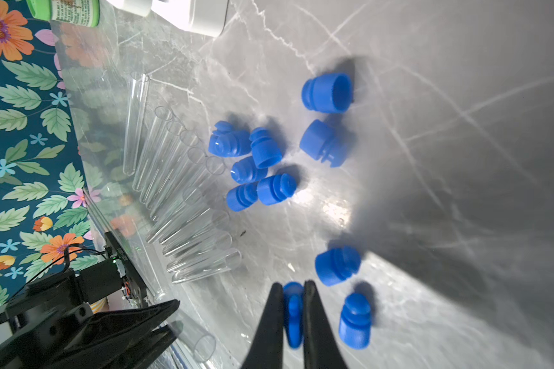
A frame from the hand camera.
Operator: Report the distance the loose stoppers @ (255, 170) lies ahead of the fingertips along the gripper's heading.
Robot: Looks like 5.4 cm.
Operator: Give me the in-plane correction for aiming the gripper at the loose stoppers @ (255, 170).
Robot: Shift it 2.0 cm to the left and 3.0 cm up.
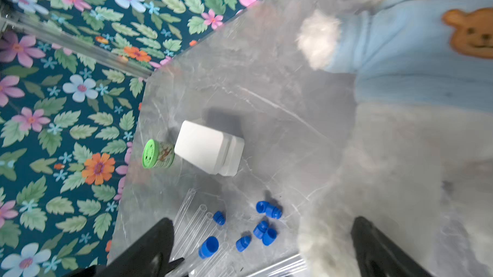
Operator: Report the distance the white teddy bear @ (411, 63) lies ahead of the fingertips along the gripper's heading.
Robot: Looks like 8.1 cm.
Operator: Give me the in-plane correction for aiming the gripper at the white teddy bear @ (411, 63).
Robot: Shift it 11.4 cm to the right and 6.4 cm up.
